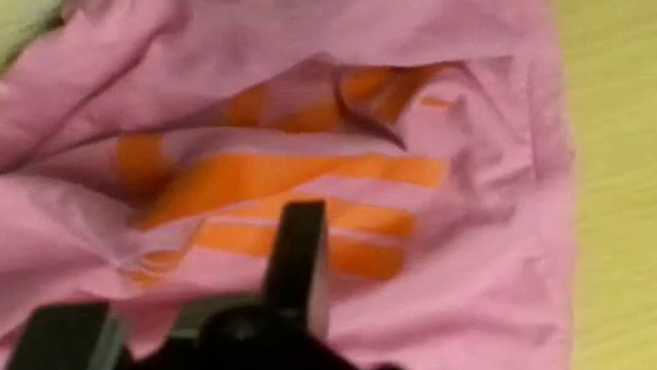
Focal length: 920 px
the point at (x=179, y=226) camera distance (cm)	26.2
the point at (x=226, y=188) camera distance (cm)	26.5
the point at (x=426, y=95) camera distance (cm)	28.9
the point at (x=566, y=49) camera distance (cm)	31.1
